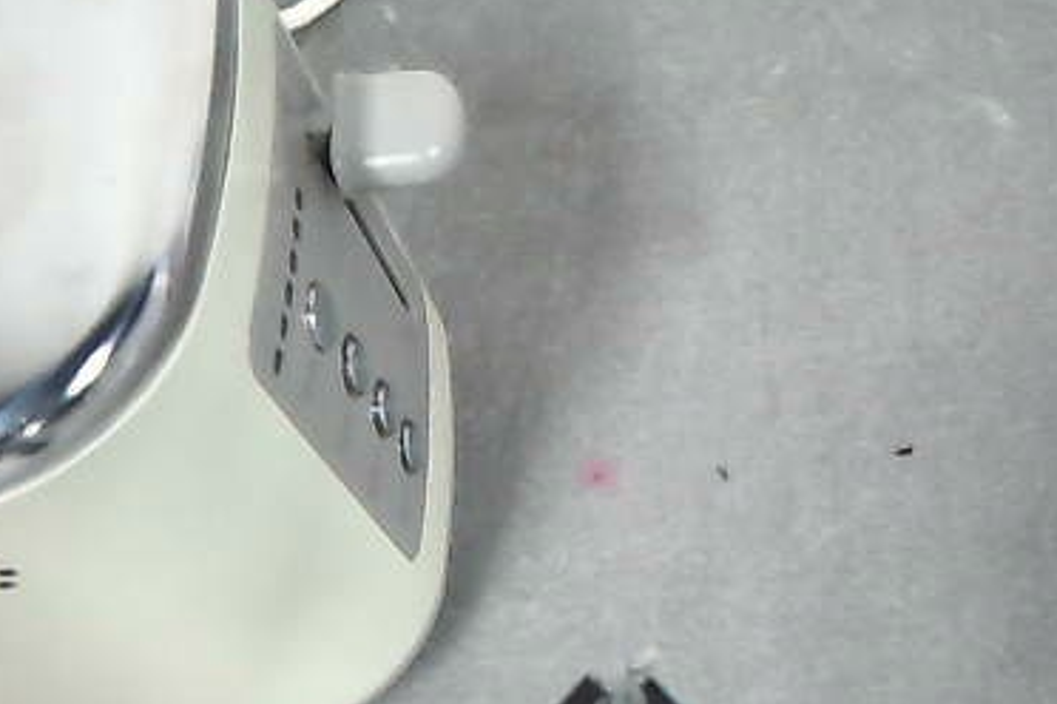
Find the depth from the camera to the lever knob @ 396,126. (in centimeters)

That's 27.6 cm.

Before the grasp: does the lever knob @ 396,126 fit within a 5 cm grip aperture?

Yes

